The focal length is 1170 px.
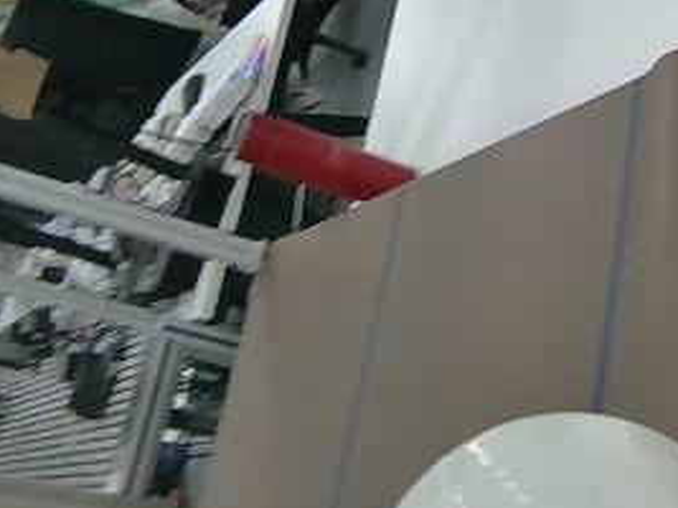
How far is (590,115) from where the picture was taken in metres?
0.924

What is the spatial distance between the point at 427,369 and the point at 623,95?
0.315 meters

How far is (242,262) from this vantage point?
1.555 metres

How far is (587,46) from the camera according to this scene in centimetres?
116.6

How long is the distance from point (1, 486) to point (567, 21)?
3.983 ft

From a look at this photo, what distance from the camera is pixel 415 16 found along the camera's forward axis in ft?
5.374

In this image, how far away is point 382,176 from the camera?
143.5cm

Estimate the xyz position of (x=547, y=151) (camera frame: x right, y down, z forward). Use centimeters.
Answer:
(17.3, -8.5, 97.2)

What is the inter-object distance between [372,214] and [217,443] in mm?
401

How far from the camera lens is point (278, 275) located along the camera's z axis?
1507 mm

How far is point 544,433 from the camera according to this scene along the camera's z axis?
7.83 inches

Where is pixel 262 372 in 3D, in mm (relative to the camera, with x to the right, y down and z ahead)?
(-87, 138, 1458)

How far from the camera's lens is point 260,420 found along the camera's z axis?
4.645 feet

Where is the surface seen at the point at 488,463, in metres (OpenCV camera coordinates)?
(0.025, 0.034, 0.196)

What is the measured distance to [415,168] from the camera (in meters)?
1.474
